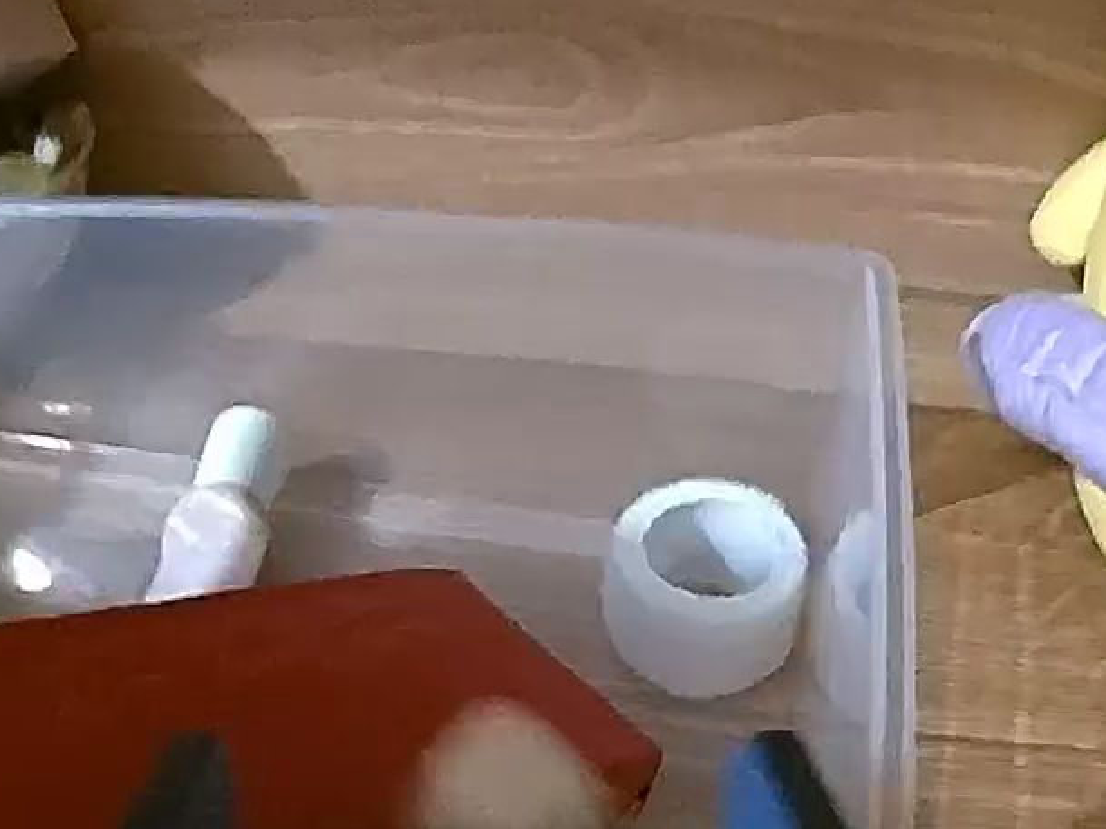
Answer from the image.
Query: To stack the white tape roll on top of the white bottle at pixel (217, 535), which way across the picture must the white tape roll be moved, right or left?
1: right 2: left
Result: 2
Query: Which one, the white bottle at pixel (217, 535) or the white tape roll, is not the leftmost of the two?
1: the white tape roll 2: the white bottle
Result: 1
